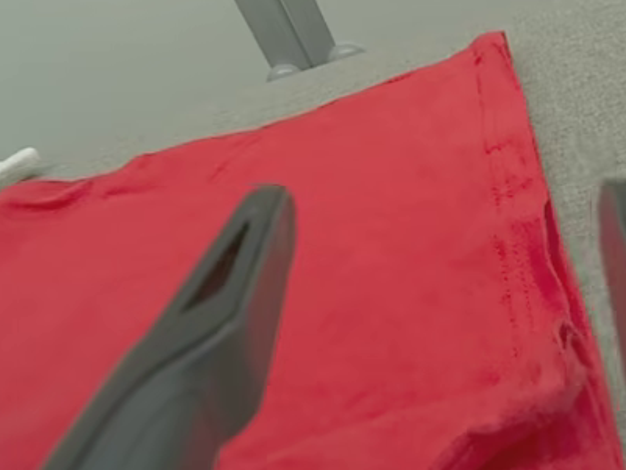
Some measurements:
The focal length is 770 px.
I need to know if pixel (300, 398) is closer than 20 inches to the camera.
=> yes
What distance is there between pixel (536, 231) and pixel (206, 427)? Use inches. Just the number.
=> 6.5
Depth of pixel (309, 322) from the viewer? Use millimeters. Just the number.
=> 248
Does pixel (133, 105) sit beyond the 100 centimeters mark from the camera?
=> no
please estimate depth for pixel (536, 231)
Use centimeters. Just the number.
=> 22.6
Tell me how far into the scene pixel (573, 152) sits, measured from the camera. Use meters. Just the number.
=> 0.258
